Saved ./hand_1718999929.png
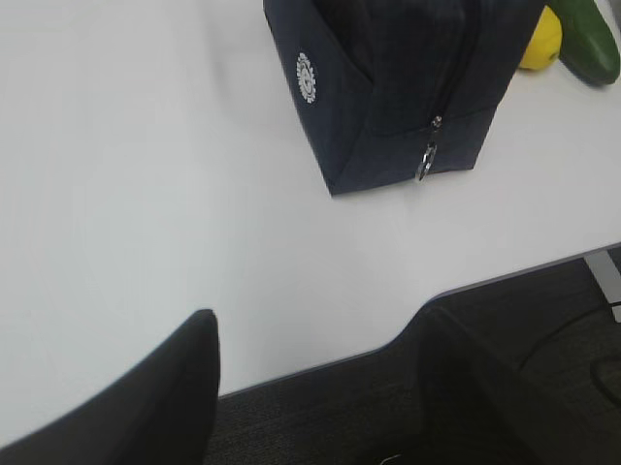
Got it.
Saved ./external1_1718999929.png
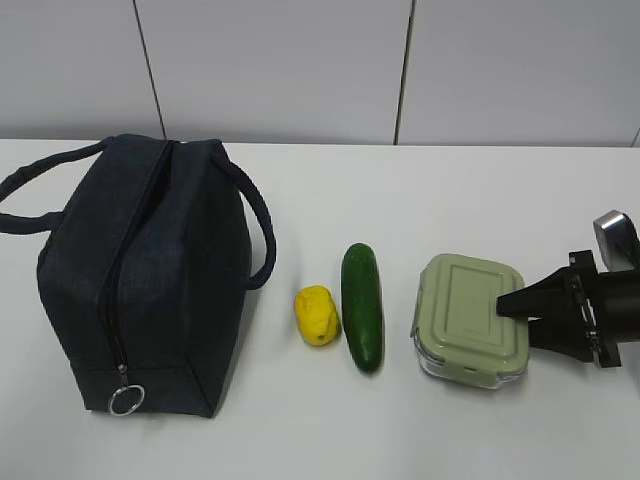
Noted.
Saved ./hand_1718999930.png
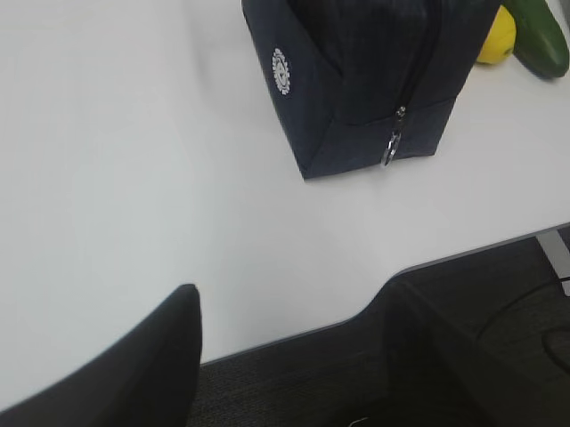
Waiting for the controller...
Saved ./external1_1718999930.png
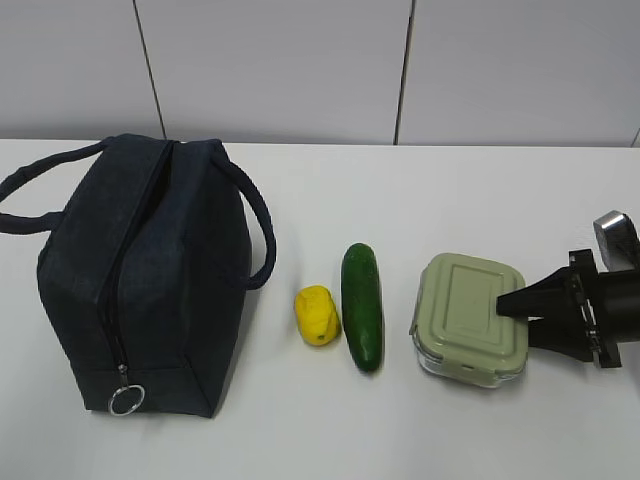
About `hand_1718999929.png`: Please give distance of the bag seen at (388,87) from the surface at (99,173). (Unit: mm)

approximately 231 mm

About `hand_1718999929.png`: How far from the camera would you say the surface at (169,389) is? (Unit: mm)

approximately 85 mm

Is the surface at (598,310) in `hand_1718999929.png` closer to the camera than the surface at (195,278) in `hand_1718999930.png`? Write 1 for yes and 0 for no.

0

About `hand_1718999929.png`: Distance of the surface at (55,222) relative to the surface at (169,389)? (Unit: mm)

approximately 303 mm

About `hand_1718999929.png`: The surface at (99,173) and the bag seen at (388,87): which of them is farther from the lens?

the surface at (99,173)

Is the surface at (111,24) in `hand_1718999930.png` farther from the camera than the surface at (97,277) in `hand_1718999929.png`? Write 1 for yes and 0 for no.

1

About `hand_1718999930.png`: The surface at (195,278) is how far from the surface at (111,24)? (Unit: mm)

approximately 272 mm

